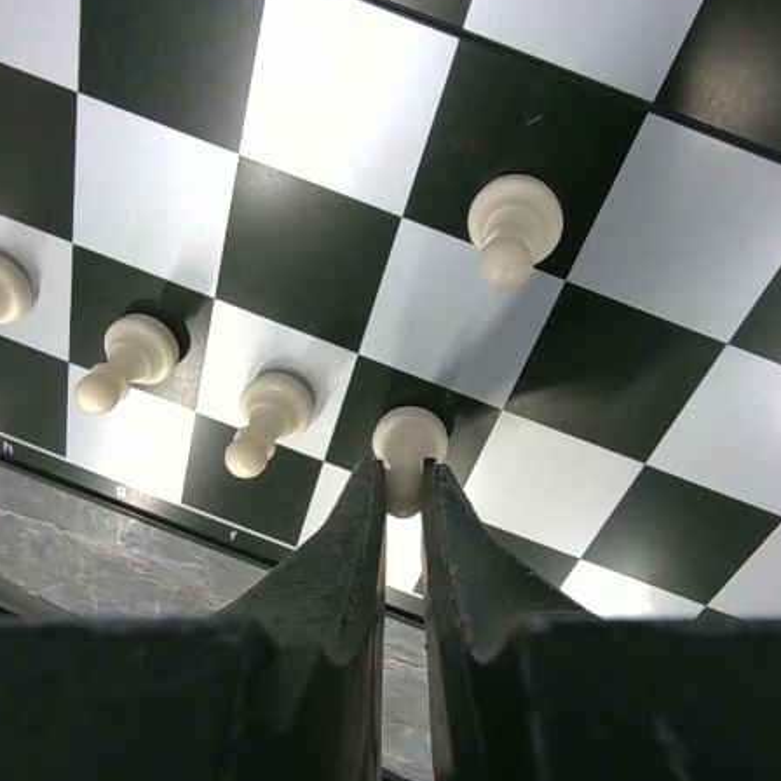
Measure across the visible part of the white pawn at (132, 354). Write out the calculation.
True span ~ 2.2 cm
Edge pixels: (76, 387), (169, 333)
Span in pixels = sqrt((169 - 76)**2 + (387 - 333)**2) = 108 px
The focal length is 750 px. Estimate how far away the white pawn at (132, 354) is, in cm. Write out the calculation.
Distance from the camera = focal length * true span / span in pixels = 750 * 2.2 / 108 = 15.3 cm
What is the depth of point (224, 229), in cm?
14.4
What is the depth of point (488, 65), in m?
0.12
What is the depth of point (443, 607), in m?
0.08
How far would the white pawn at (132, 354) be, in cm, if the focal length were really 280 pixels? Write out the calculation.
Distance from the camera = focal length * true span / span in pixels = 280 * 2.2 / 108 = 5.7 cm
